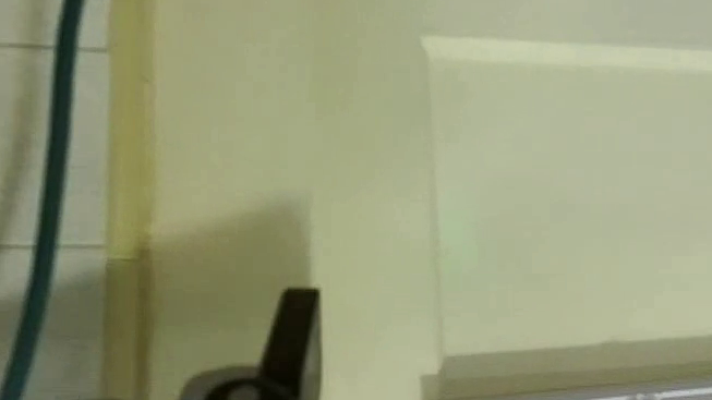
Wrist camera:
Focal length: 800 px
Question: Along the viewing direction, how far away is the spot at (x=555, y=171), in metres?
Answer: It's roughly 0.432m from the lens.

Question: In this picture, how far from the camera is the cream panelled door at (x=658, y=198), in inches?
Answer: I'd estimate 17.3in.

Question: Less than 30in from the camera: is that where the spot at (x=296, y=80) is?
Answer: Yes.

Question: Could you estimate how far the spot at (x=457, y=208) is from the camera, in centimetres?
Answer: That's 41.6cm.

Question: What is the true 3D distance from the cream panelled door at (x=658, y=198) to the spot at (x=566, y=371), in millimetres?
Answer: It comes to 112mm.

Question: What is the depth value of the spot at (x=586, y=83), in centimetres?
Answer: 44.8cm, roughly.

